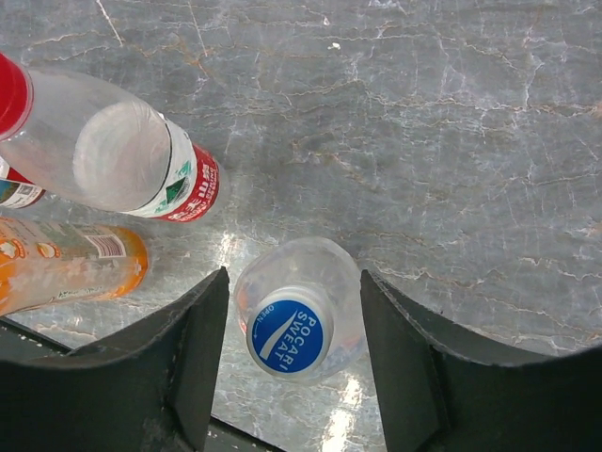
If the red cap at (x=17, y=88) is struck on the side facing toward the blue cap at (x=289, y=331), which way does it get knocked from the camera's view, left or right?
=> left
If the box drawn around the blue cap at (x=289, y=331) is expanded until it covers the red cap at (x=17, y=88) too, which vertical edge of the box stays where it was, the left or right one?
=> right
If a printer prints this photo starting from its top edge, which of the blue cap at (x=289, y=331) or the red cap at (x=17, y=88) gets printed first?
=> the red cap
